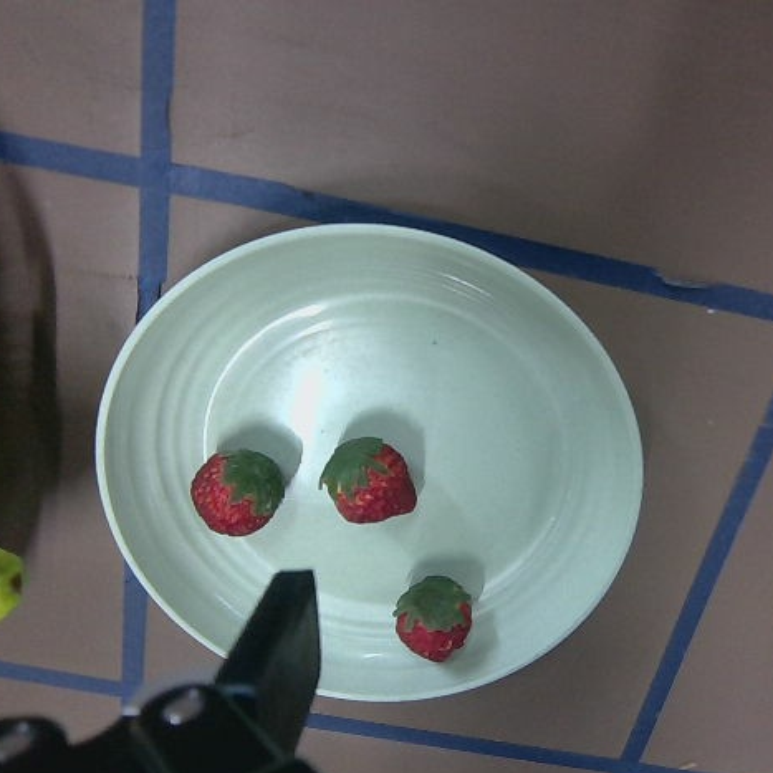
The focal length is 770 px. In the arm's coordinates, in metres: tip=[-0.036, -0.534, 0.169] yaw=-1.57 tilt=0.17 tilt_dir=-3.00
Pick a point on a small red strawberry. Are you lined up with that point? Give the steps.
Small red strawberry: pixel (368, 480)
Spot straight below the gripper: (523, 368)
Gap right in the image ≈ -0.056 m
Gap up in the image ≈ -0.034 m
Image right, in the arm's axes = (cos(yaw), sin(yaw)) = (cos(-1.57), sin(-1.57)) = (0.001, -1.000)
Image up, in the arm's axes = (-sin(yaw), cos(yaw)) = (1.000, 0.001)
Move = gap right × image right + gap up × image up = -0.056 × (0.001, -1.000) + (-0.034) × (1.000, 0.001) = (-0.034, 0.056) m
Target = tip + move = (-0.036, -0.534) + (-0.034, 0.056) = (-0.070, -0.478) m
Length of the move = √((-0.034)² + 0.056²) = 0.066 m
Lined up (within 0.02 m)? 0.066 ≥ 0.02, so no
